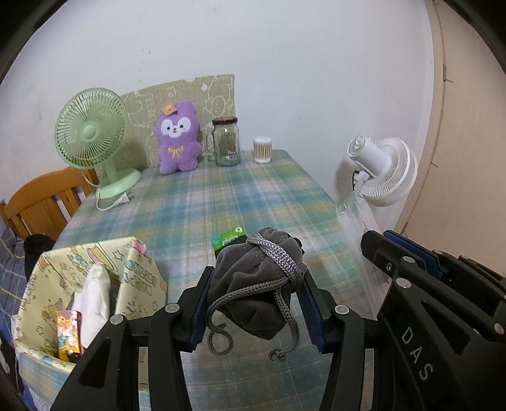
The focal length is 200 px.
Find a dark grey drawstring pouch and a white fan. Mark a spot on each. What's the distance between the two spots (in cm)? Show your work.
Dark grey drawstring pouch: pixel (257, 276), depth ~ 9.1 cm
White fan: pixel (385, 177), depth ~ 57.0 cm
Difference across the image ~ 49.9 cm
Depth difference = 57.0 - 9.1 = 47.9 cm
Straight-line distance = sqrt(difference across the image**2 + depth difference**2) = sqrt(49.9**2 + 47.9**2) = 69.2 cm
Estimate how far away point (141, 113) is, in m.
0.480
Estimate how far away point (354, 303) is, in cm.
21.7
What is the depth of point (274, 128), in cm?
62.1
